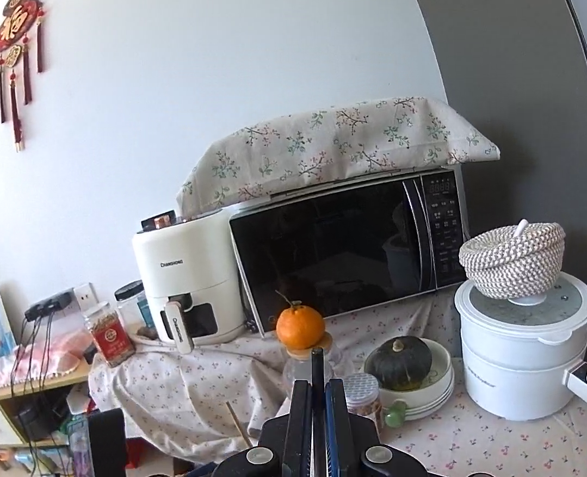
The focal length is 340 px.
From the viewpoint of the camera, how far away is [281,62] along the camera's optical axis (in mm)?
888

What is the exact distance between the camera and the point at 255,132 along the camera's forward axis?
591 millimetres

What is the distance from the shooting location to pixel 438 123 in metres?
0.58

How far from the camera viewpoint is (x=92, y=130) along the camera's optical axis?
0.91m

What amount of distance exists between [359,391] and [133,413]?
0.61m

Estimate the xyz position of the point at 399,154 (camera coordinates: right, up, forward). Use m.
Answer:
(0.193, 0.163, 0.593)

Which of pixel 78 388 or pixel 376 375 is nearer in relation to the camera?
pixel 376 375

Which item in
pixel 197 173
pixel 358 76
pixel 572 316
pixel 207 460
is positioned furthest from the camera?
pixel 358 76

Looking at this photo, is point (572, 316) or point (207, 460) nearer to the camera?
point (572, 316)

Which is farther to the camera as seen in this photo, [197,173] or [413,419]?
[197,173]

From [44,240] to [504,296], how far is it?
132.1cm

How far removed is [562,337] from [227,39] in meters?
1.06

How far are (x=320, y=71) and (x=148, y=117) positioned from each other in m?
0.52

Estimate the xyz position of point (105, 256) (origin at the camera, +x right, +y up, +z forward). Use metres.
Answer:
(-0.629, -0.033, 0.996)

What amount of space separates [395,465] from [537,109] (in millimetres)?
713

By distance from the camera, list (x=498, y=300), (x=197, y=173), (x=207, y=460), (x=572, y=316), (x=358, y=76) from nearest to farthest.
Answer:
1. (x=572, y=316)
2. (x=498, y=300)
3. (x=197, y=173)
4. (x=207, y=460)
5. (x=358, y=76)

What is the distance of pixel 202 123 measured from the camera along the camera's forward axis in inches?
36.49

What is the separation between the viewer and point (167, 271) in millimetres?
707

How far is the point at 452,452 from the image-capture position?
388 mm

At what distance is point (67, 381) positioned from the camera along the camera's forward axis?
29.38 inches

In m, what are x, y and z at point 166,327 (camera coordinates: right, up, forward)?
(-0.304, -0.200, 0.735)

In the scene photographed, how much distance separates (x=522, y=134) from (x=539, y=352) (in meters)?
0.49

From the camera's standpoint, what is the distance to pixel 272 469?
0.211 ft
